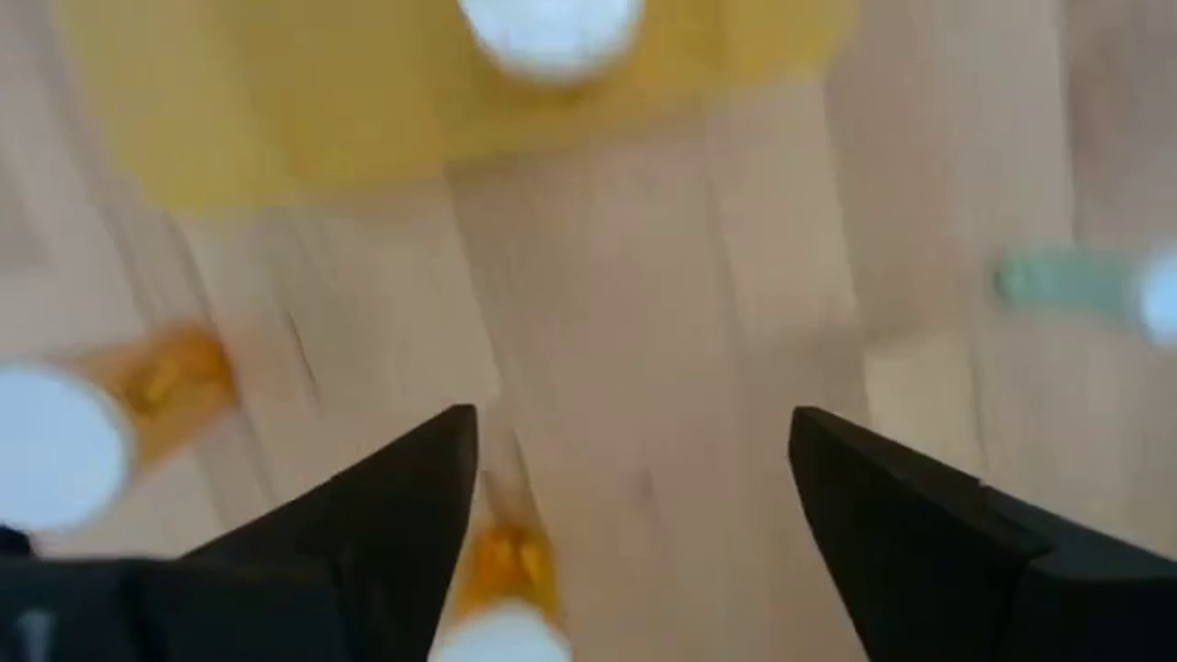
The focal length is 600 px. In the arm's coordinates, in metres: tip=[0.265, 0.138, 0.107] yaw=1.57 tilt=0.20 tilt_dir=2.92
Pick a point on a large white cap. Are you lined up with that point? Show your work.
Large white cap: at (67, 433)
Spot straight below the gripper: (600, 325)
Error right in the picture ≈ -0.139 m
Error up in the picture ≈ -0.014 m
Picture right, in the arm's axes = (cos(yaw), sin(yaw)) = (cos(1.57), sin(1.57)) = (0.001, 1.000)
Picture up, in the arm's axes = (-sin(yaw), cos(yaw)) = (-1.000, 0.001)
Move = error right × picture right + error up × picture up = -0.139 × (0.001, 1.000) + (-0.014) × (-1.000, 0.001) = (0.014, -0.139) m
New position = tip + move = (0.265, 0.138) + (0.014, -0.139) = (0.279, -0.001) m
Length of the move = √(0.014² + (-0.139)²) = 0.140 m
Lined up (within 0.02 m)? 0.140 ≥ 0.02, so no
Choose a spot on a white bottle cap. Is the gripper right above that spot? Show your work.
White bottle cap: at (554, 39)
Spot straight below the gripper: (600, 325)
Error right in the picture ≈ -0.017 m
Error up in the picture ≈ 0.081 m
Picture right, in the arm's axes = (cos(yaw), sin(yaw)) = (cos(1.57), sin(1.57)) = (0.001, 1.000)
Picture up, in the arm's axes = (-sin(yaw), cos(yaw)) = (-1.000, 0.001)
Move = error right × picture right + error up × picture up = -0.017 × (0.001, 1.000) + 0.081 × (-1.000, 0.001) = (-0.081, -0.017) m
New position = tip + move = (0.265, 0.138) + (-0.081, -0.017) = (0.184, 0.121) m
Length of the move = √((-0.081)² + (-0.017)²) = 0.083 m
Lined up (within 0.02 m)? 0.083 ≥ 0.02, so no
